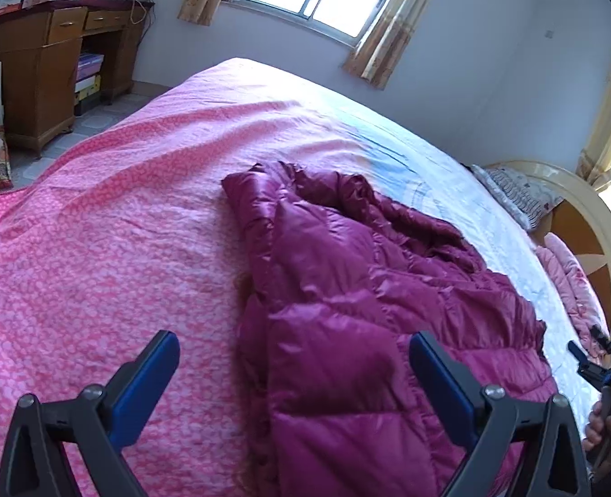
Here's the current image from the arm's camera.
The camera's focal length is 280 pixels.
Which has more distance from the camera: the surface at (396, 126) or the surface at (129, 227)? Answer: surface at (396, 126)
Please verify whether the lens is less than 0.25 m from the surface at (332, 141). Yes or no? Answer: no
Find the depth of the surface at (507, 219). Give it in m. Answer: 1.094
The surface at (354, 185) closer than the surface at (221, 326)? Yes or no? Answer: no
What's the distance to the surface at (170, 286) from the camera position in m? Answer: 0.164
